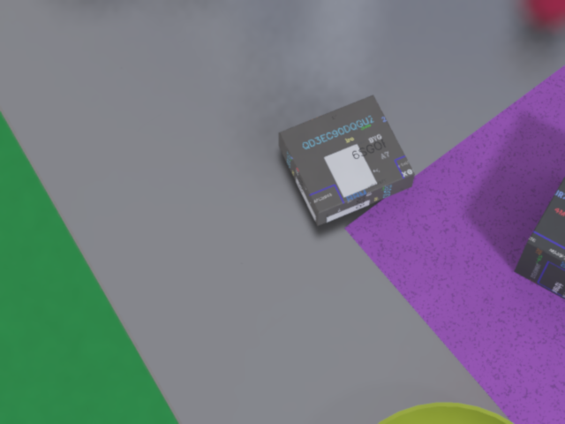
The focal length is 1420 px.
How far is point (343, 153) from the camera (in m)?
1.107
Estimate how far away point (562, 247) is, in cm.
103.7
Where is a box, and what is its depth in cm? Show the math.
Position in the image: (345, 160)
Endpoints: (296, 180), (396, 138)
Size in pixels = √((396 - 296)² + (180 - 138)²) = 108 px
True size ≈ 8.5 cm
Distance from the camera = focal length · true size / size in pixels = 1420 · 8.5 / 108 = 111.8 cm
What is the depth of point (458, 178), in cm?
112.8
